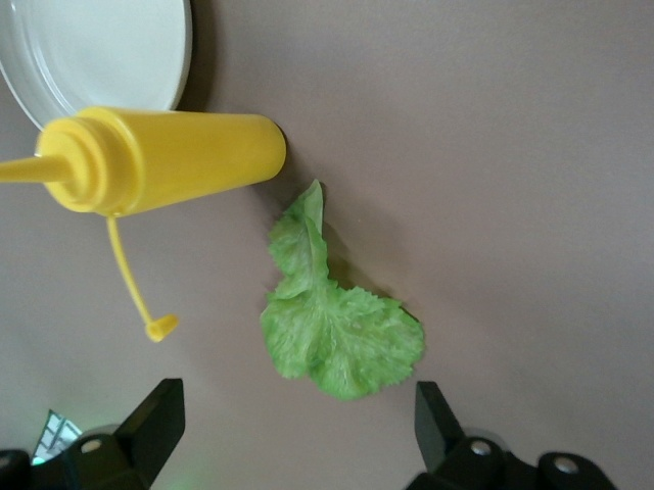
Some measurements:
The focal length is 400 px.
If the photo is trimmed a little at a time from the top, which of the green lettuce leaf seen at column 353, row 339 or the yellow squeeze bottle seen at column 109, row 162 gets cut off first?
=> The yellow squeeze bottle.
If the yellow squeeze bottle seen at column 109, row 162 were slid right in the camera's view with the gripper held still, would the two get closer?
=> Yes.
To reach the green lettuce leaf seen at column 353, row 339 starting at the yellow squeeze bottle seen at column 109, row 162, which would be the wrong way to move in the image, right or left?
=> Left.
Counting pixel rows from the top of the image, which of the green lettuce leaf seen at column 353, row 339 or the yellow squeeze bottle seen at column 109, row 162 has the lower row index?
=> The yellow squeeze bottle.
